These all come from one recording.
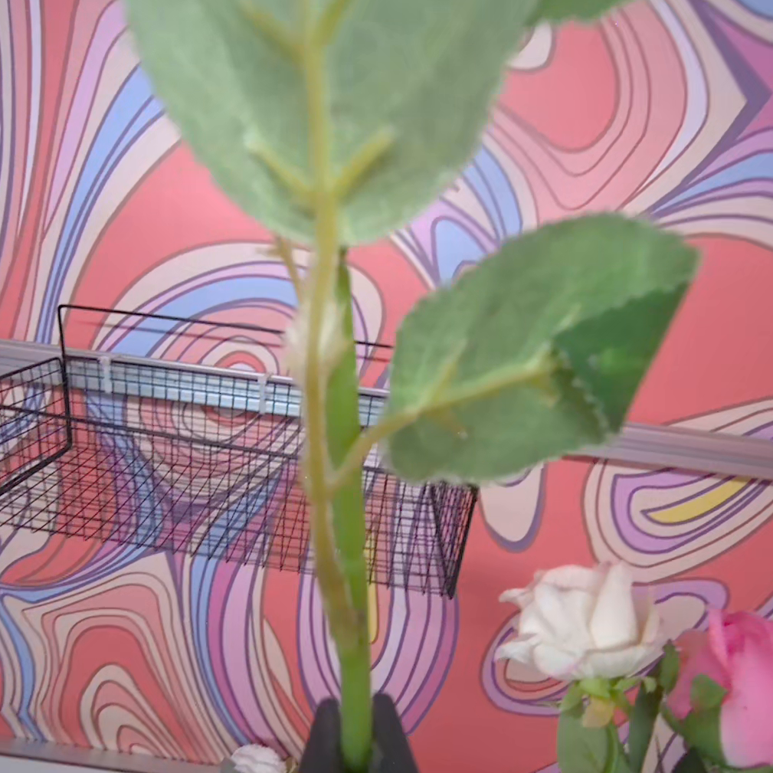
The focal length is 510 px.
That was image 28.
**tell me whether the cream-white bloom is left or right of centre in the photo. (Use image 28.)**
right

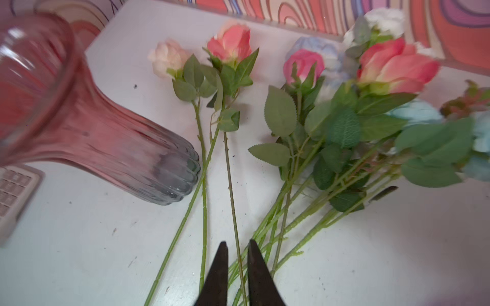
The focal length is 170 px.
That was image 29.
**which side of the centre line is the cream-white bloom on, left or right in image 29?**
left

